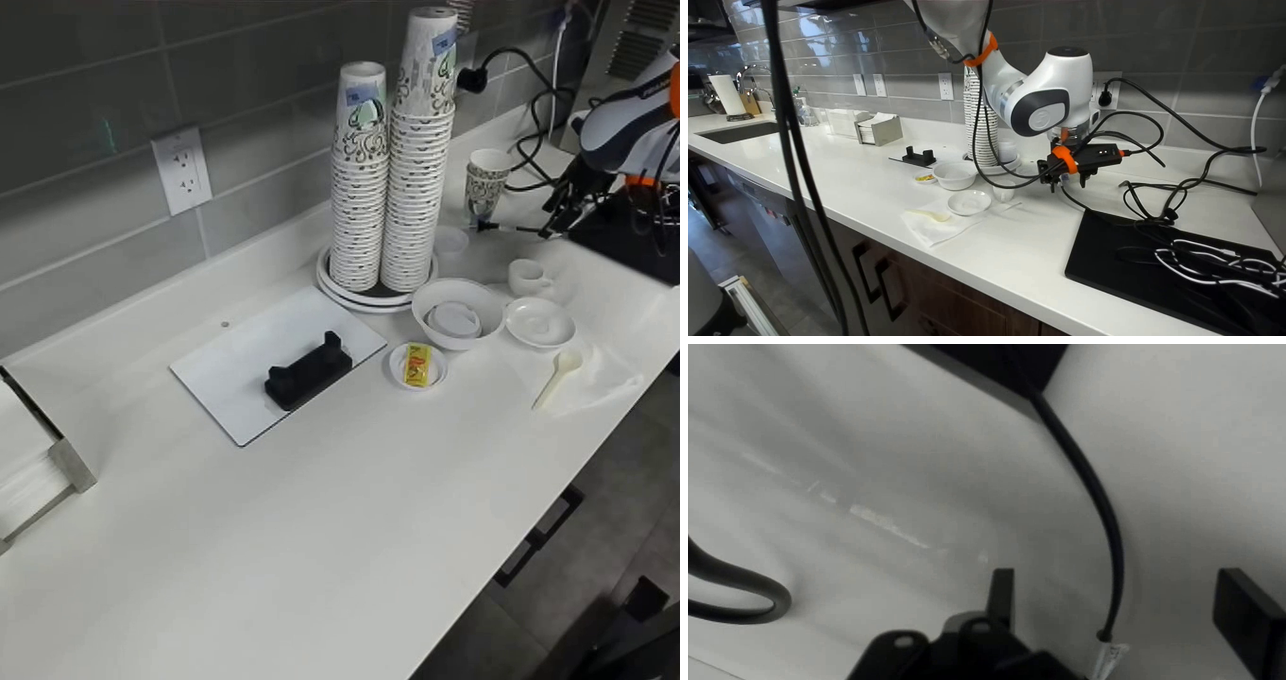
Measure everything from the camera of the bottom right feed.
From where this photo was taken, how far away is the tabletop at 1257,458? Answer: 0.161 m
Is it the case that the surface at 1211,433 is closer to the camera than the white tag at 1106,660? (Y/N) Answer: Y
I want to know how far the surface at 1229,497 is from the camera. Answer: 0.173 m
